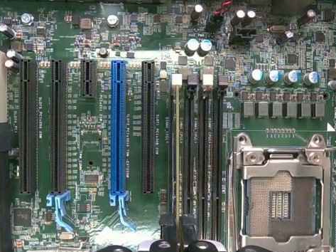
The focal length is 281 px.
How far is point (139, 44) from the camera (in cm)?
19.8
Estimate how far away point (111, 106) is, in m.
0.194
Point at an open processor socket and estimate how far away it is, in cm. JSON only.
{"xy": [280, 203], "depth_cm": 20.1}
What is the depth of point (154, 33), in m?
0.199
